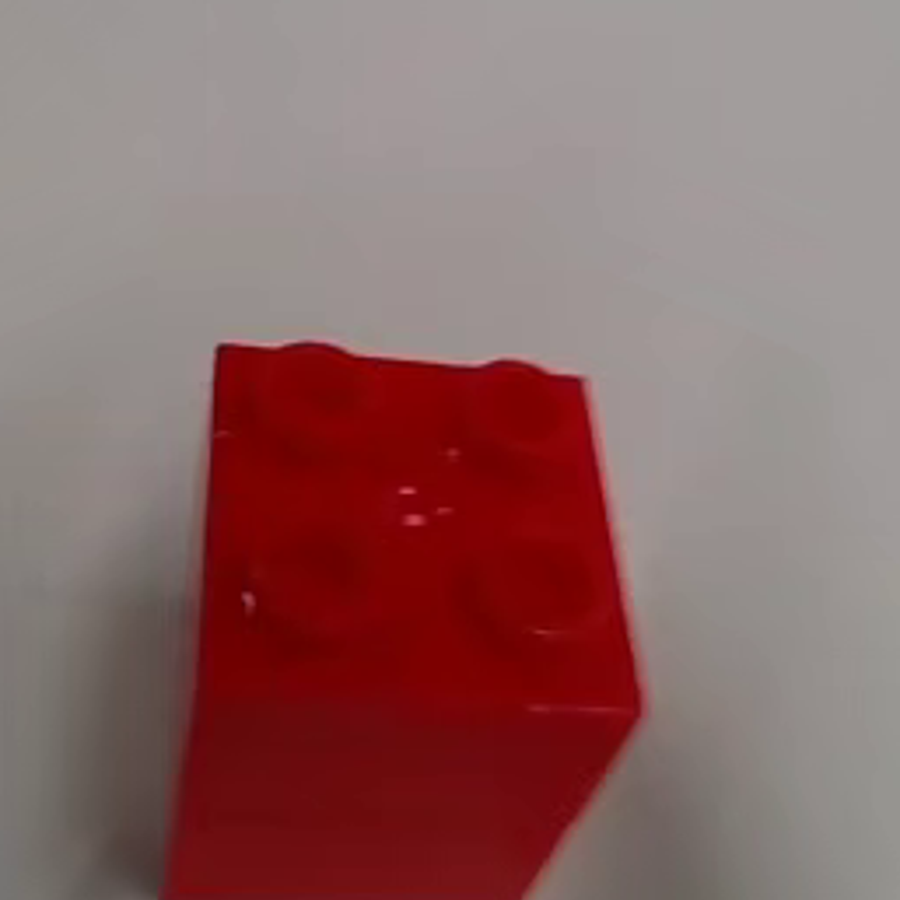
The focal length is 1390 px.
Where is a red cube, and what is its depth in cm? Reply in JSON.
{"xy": [418, 674], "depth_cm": 9.7}
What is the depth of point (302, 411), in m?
0.110
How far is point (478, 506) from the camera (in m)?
0.108
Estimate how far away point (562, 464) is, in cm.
11.1
